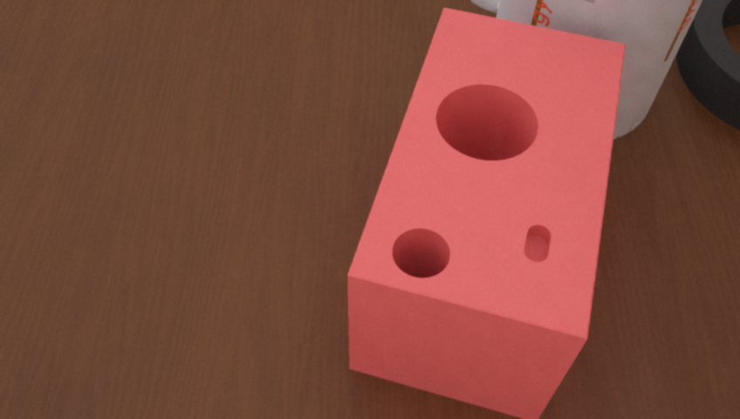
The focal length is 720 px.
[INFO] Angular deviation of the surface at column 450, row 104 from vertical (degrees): 0
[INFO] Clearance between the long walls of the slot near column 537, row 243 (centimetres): 0.7
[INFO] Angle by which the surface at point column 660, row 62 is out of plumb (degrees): 0
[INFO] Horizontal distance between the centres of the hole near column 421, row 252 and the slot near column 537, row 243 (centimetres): 3.6
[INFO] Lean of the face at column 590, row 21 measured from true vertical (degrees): 0
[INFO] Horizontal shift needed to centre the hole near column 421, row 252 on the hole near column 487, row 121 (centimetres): 6.0
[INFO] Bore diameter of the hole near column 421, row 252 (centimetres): 1.8
